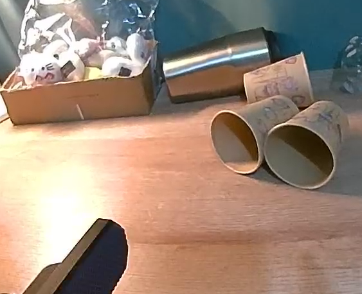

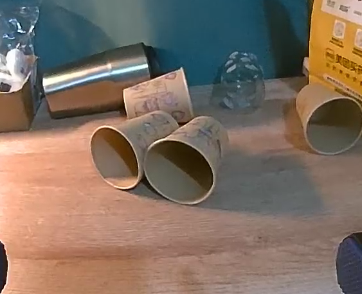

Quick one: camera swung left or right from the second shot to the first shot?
Left.
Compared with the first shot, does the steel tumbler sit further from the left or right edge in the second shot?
Right.
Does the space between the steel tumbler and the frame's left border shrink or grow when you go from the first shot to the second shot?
Shrink.
